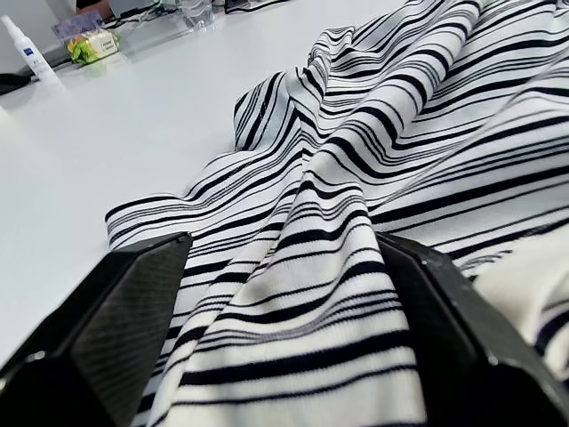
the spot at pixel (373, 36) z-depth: 208 mm.
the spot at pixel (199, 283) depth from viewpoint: 108 mm.
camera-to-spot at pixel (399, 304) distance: 71 mm.
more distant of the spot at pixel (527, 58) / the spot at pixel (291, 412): The spot at pixel (527, 58).
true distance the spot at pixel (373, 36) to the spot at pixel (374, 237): 199 mm.
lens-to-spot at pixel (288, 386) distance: 64 mm.
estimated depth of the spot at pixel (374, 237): 83 mm.
